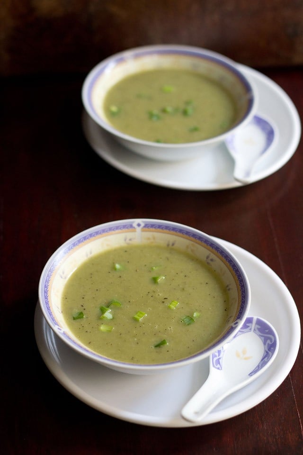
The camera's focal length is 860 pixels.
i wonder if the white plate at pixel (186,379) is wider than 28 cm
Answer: Nope
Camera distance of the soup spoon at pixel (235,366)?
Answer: 56.5 cm
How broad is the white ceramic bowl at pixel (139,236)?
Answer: 14.1 cm
